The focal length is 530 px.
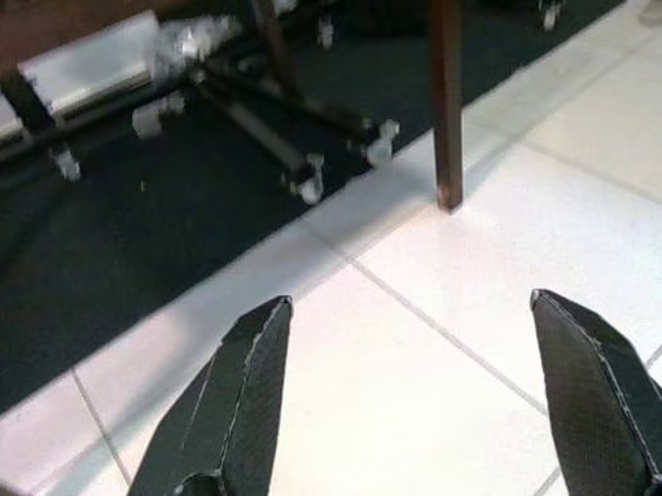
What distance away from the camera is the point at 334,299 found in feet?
3.119

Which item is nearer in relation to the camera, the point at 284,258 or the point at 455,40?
the point at 455,40

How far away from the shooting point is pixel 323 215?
43.71 inches

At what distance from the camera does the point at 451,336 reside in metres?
0.853

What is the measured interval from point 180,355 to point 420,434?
17.15 inches

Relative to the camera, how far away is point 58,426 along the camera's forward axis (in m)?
0.886

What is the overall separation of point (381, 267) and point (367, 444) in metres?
0.337

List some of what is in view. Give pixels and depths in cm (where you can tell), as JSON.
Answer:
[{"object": "bench leg", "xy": [447, 75], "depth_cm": 85.7}, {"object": "black rug", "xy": [140, 229]}]

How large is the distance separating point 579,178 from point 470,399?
1.780 ft

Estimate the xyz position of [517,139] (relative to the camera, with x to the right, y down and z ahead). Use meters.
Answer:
(0.421, -0.246, 1.163)

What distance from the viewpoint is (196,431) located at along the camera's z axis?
75 millimetres

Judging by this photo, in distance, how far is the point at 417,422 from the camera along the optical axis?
0.764 meters

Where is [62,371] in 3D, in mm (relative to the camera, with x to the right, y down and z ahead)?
(-471, 216, 959)

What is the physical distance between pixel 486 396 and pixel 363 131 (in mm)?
592

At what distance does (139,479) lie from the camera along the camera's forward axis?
0.070 m

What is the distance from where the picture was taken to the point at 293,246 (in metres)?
1.066

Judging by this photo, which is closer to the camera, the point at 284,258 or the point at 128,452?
the point at 128,452

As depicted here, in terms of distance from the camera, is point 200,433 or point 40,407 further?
point 40,407
